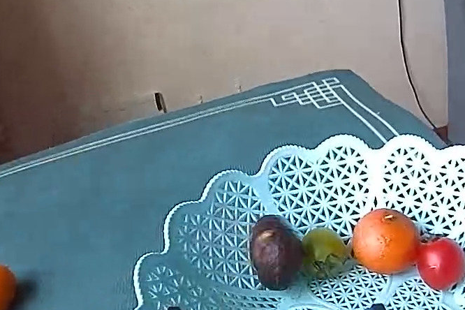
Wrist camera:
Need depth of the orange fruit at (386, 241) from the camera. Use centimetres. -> about 23 centimetres
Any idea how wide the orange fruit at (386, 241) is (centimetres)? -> about 4 centimetres
